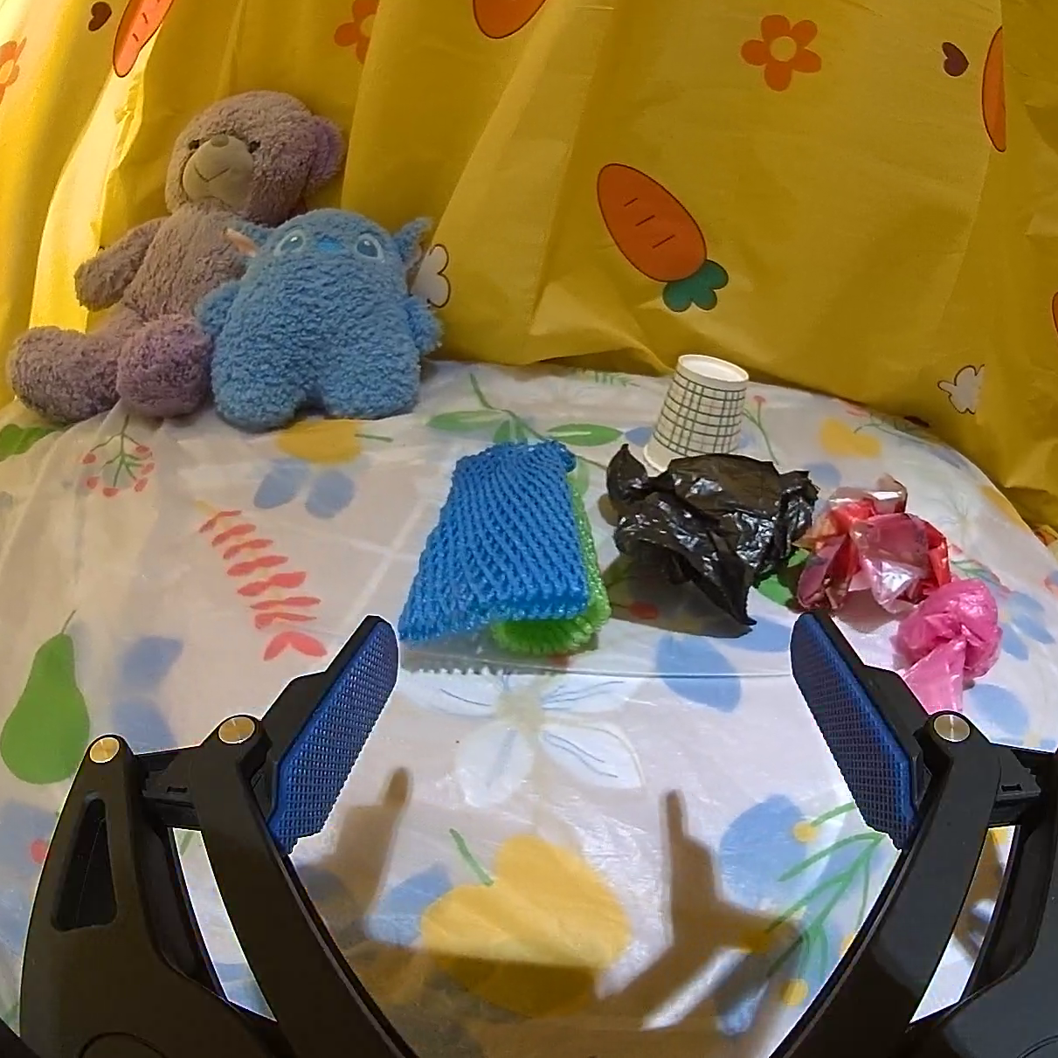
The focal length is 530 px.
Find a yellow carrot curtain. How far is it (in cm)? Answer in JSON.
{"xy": [776, 228], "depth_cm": 43.5}
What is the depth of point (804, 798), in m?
0.168
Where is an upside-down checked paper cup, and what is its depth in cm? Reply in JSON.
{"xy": [701, 404], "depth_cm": 35.0}
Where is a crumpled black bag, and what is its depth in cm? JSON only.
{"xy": [710, 526], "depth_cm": 24.2}
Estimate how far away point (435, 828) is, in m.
0.144
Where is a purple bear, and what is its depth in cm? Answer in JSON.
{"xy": [198, 245], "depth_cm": 35.9}
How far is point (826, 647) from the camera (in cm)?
9.7
